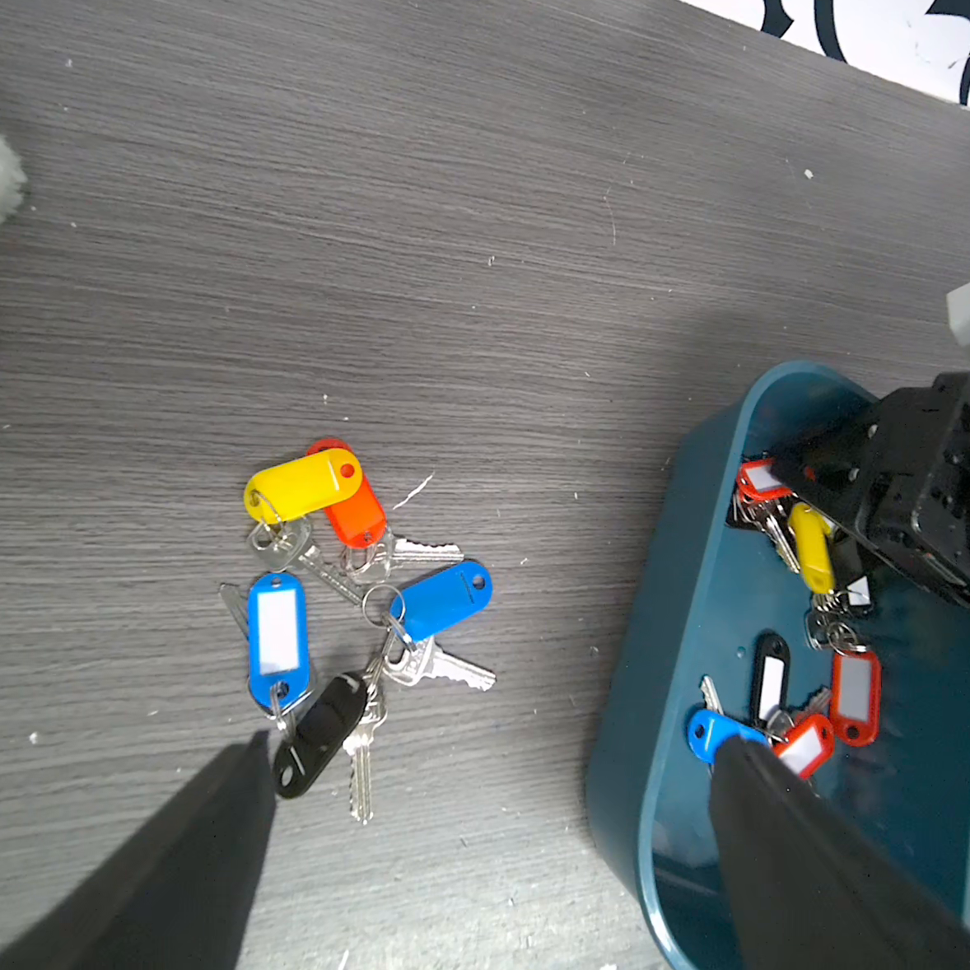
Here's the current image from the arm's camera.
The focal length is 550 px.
If this image were split down the middle into two tiles, which tile would hold the part of the teal storage box at pixel (931, 778), left or right?
right
Holding the gripper still, which way must the yellow-tagged key at pixel (311, 483) be shifted, right or left as the camera sees it, to end up at the gripper?
right
